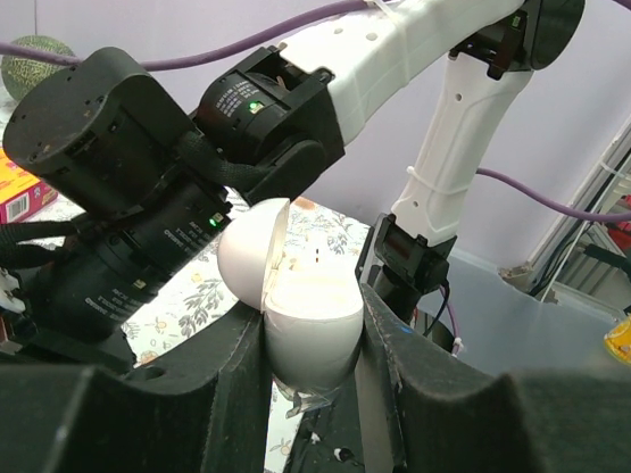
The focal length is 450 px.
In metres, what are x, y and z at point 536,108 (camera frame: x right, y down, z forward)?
(0.350, -0.203, 0.700)

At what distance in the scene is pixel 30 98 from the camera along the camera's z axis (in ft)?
0.67

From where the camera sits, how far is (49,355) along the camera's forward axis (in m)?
0.23

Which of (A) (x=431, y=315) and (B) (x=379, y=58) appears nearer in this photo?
(B) (x=379, y=58)

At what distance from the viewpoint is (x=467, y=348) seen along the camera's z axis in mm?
596

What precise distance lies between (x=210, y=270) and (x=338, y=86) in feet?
1.17

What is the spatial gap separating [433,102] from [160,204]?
60.4 centimetres

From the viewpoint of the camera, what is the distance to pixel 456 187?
1.473 ft

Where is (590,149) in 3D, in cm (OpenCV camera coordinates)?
(44.3, -14.0, 70.8)

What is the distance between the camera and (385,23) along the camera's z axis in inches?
10.60

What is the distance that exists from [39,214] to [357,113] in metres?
0.45

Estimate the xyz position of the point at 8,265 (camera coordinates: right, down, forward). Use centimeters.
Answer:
(-15.9, 1.5, 22.9)

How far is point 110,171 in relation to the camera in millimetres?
202

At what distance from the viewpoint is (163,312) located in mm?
473

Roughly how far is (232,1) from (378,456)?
79.2 centimetres

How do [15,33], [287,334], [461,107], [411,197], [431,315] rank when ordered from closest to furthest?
[287,334] < [461,107] < [411,197] < [431,315] < [15,33]

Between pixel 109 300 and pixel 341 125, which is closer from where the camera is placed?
pixel 109 300

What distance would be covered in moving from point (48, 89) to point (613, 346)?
0.81 metres

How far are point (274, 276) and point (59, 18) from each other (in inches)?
37.08

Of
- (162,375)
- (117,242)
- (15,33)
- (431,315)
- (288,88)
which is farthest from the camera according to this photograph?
(15,33)

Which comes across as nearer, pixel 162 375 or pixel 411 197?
pixel 162 375

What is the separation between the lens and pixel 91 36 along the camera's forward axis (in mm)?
824

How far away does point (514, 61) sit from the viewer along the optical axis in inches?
14.03
